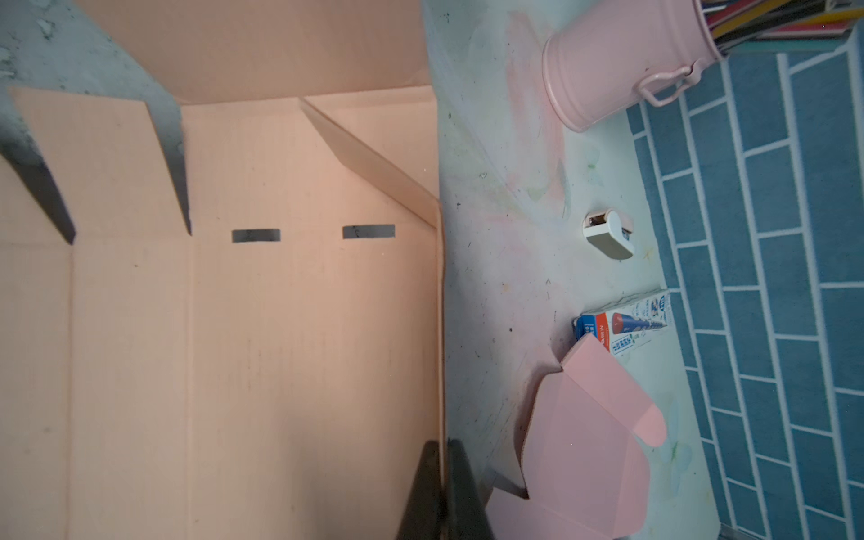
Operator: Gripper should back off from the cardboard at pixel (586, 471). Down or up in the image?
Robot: Up.
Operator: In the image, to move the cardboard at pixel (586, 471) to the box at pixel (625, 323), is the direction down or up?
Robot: Up.
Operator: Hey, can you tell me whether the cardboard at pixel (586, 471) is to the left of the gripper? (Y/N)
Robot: N.
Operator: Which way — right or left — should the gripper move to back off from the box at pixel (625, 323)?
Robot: Left.
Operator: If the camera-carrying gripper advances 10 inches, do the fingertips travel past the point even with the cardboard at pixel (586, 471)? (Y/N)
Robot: Y.
